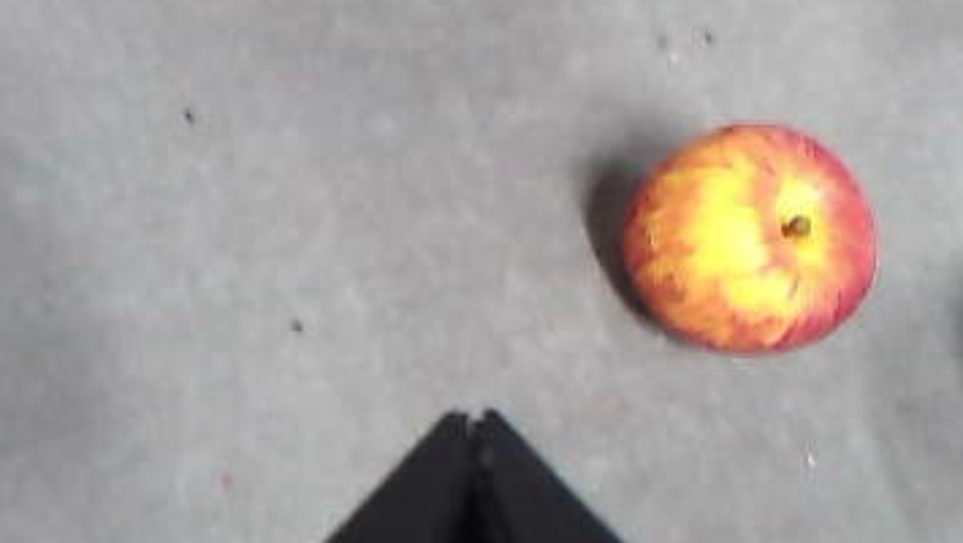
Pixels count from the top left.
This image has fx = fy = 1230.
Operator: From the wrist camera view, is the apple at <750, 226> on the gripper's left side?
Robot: No
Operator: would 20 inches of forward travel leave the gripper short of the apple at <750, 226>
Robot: No
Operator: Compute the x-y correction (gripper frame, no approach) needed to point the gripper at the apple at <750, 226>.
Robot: 3.4 inches right / 2.7 inches down
